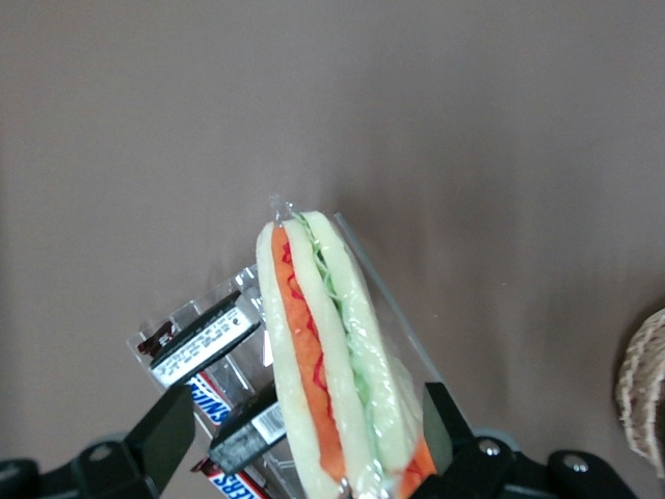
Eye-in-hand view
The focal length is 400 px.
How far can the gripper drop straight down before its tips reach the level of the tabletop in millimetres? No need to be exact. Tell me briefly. The fingertips are 248 millimetres off the tabletop.
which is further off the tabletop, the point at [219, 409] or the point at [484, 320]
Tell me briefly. The one that's higher is the point at [219, 409].
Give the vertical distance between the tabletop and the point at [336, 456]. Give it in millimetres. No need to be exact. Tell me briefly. The point at [336, 456] is 247 millimetres above the tabletop.
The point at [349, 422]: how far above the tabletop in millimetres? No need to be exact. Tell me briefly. Relative to the tabletop, the height of the point at [349, 422] is 243 millimetres.
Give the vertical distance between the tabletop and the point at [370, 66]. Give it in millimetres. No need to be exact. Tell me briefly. Measured up from the tabletop, the point at [370, 66] is at 0 millimetres.
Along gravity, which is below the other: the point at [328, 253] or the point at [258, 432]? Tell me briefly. The one that's lower is the point at [258, 432].
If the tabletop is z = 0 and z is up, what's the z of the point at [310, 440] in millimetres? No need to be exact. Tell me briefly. Relative to the tabletop, the height of the point at [310, 440] is 243 millimetres.
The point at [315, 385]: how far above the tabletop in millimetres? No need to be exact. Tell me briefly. Relative to the tabletop, the height of the point at [315, 385] is 227 millimetres.
